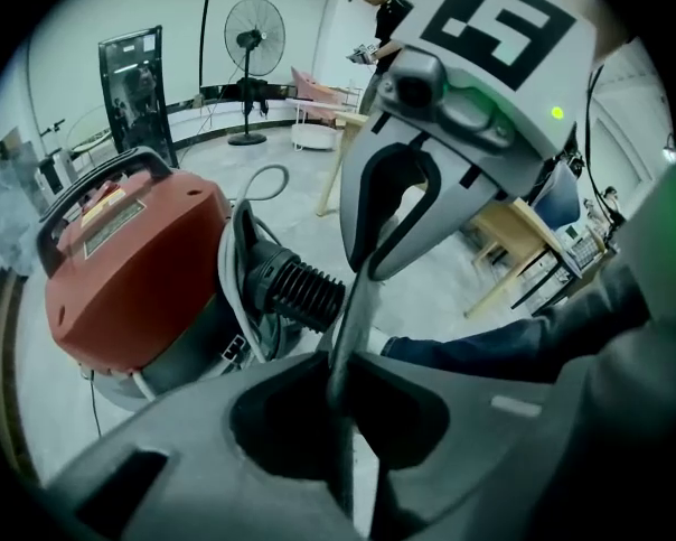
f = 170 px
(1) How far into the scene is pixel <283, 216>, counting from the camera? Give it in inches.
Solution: Around 30.3 in
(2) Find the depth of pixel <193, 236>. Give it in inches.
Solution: Around 3.4 in
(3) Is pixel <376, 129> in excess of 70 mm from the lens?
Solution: Yes
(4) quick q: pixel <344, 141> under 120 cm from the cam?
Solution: Yes
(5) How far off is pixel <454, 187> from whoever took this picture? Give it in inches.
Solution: Around 3.1 in
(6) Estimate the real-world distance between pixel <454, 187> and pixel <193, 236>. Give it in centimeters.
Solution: Around 16.0 cm
